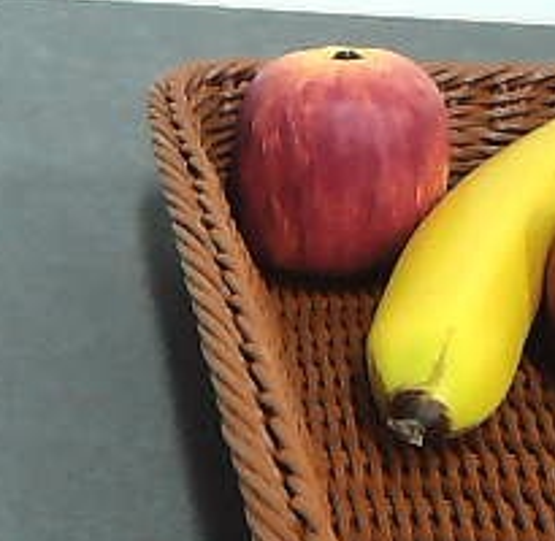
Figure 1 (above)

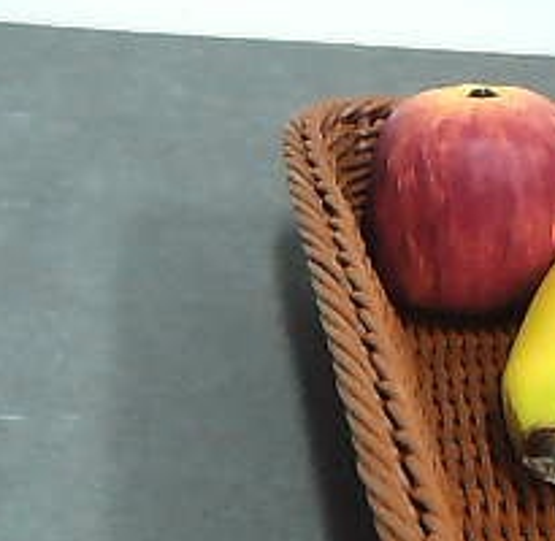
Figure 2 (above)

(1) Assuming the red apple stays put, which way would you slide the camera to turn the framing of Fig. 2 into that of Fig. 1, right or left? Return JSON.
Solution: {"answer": "right"}
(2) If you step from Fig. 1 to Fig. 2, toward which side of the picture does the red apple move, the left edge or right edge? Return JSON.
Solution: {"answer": "right edge"}
